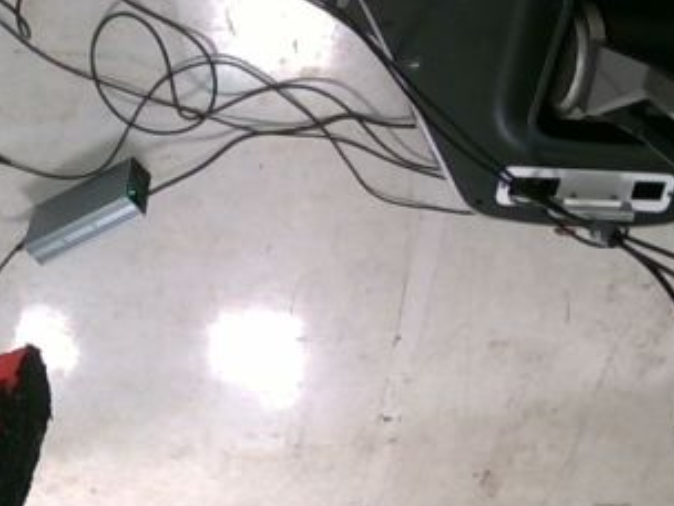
> How far is the surface at [475, 416] from where the picture was taken?
About 1.89 m
> camera to the surface at [236, 484] distance pls
About 2.01 m
> Which has the lower depth value, the surface at [43, 289] or the surface at [664, 216]?
The surface at [664, 216]
